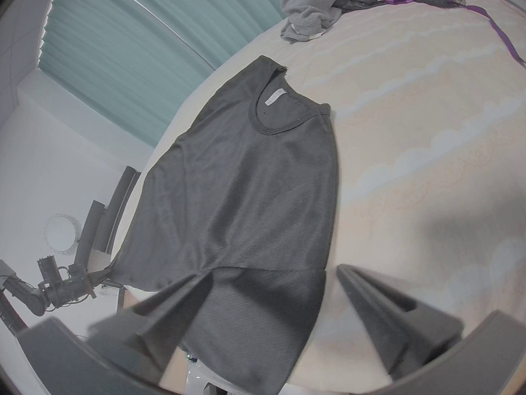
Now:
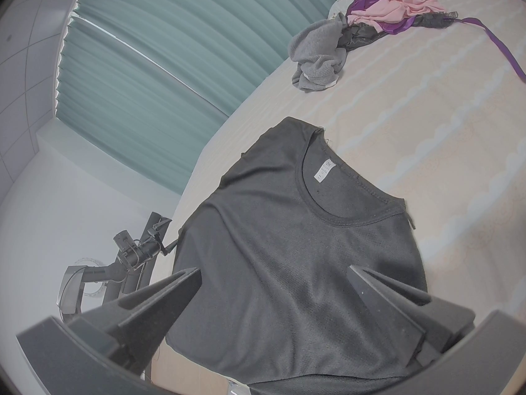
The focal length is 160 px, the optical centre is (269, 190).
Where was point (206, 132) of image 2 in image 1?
[190, 84]
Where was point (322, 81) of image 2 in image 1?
[306, 31]
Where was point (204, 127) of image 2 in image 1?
[188, 78]
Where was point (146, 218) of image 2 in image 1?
[120, 173]
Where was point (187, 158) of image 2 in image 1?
[167, 110]
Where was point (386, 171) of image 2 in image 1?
[344, 100]
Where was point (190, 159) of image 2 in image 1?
[170, 111]
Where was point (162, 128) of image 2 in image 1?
[144, 76]
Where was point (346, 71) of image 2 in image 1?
[334, 27]
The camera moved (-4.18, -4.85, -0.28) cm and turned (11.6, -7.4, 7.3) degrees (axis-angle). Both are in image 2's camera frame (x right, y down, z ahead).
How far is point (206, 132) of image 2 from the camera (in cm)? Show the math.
In image 1: (190, 84)
Lens distortion: too large to triangulate
Depth by eye ≈ 172.7 cm
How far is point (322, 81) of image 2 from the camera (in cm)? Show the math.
In image 1: (306, 31)
Lens distortion: too large to triangulate
Depth by eye ≈ 29.7 cm
